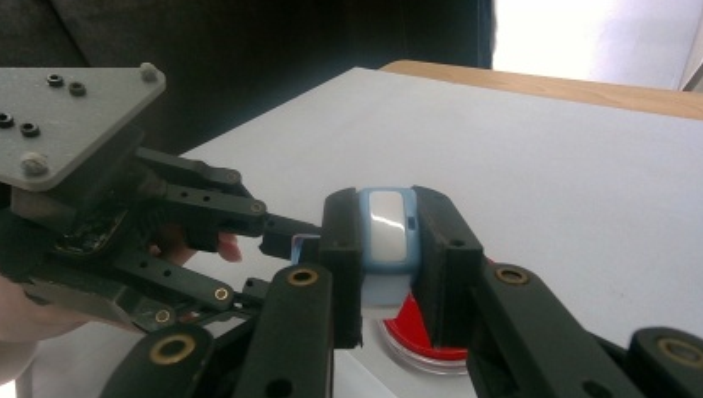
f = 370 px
### Point x=239, y=139 vs point x=90, y=215: how much deeper into the scene is the first, in m? Tell me briefly.
Something like 0.336 meters.

### What's the range from the camera to point x=607, y=160, in m? Tell me briefly.
I'd say 0.291 meters.

### What's the distance to point x=451, y=385 from the camera position, in m? Tell me briefly.
Looks like 0.184 meters.

